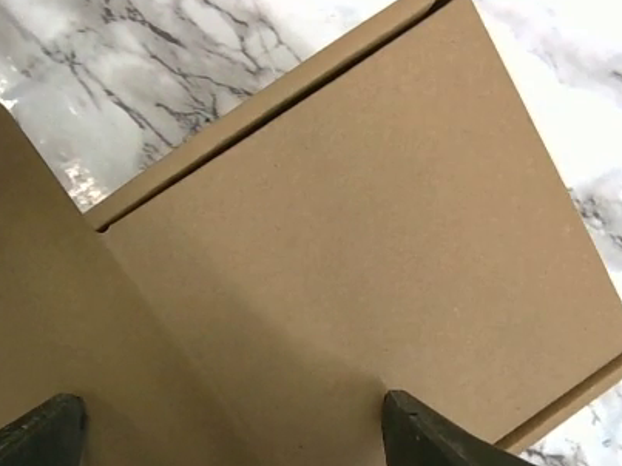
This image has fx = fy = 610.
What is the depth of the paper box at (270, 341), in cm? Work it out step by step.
Physical size ≈ 13.3 cm
Endpoints: (90, 431), (567, 193)
Apparent size = √((567 - 90)² + (431 - 193)²) = 533 px
Distance = focal length × physical size / apparent size = 610 × 13.3 / 533 = 15.2 cm
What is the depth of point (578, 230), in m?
0.153
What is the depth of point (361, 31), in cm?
13.7
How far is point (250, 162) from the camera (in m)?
0.139
